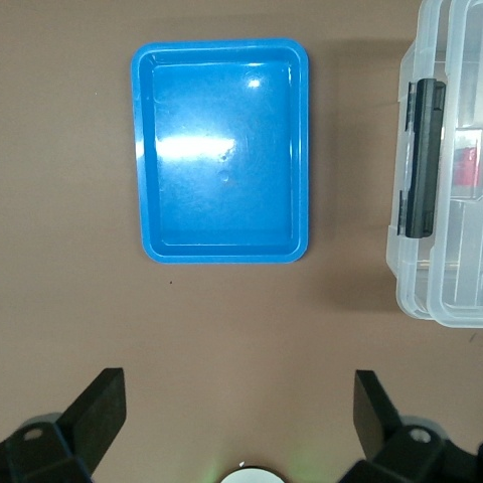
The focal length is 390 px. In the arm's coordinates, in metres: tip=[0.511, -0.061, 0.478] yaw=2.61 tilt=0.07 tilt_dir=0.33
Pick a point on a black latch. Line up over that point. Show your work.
Black latch: at (425, 111)
Where the gripper would land: (270, 242)
Error right in the picture ≈ 0.182 m
Error up in the picture ≈ 0.171 m
Picture right, in the arm's axes = (cos(yaw), sin(yaw)) = (cos(2.61), sin(2.61)) = (-0.862, 0.507)
Picture up, in the arm's axes = (-sin(yaw), cos(yaw)) = (-0.507, -0.862)
Move = error right * picture right + error up * picture up = 0.182 * (-0.862, 0.507) + 0.171 * (-0.507, -0.862) = (-0.244, -0.055) m
New position = tip + move = (0.511, -0.061) + (-0.244, -0.055) = (0.267, -0.116) m
Length of the move = sqrt((-0.244)^2 + (-0.055)^2) = 0.250 m
Lined up before the move (within 0.02 m)? 0.250 >= 0.02, so no
